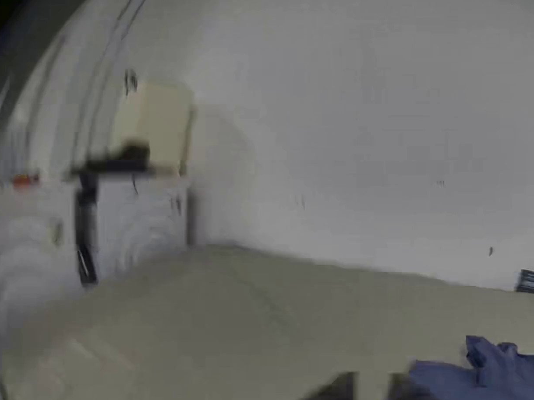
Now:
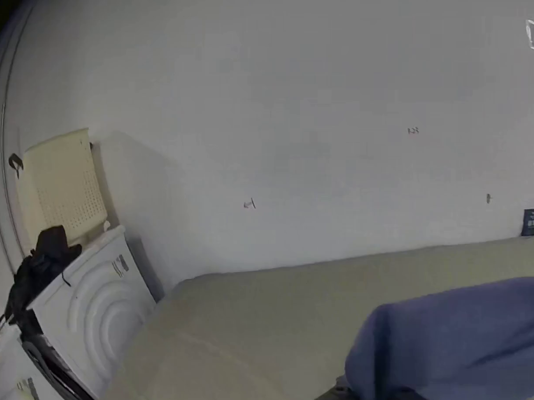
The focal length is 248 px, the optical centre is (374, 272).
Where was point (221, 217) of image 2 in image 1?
[271, 202]
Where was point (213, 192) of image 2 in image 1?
[273, 180]
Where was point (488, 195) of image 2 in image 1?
[491, 248]
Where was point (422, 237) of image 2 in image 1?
[428, 269]
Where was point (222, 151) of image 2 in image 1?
[292, 152]
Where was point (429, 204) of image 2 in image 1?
[439, 242]
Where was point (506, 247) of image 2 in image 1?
[498, 293]
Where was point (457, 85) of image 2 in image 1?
[481, 153]
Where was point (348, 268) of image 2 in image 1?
[361, 271]
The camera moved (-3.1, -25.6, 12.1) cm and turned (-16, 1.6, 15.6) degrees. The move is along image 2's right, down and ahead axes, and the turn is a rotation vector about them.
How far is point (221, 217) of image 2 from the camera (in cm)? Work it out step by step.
In image 1: (271, 202)
Lens distortion: too large to triangulate
Depth ~ 85.1 cm
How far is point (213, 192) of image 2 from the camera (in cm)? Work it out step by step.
In image 1: (273, 180)
Lens distortion: too large to triangulate
Depth ~ 79.5 cm
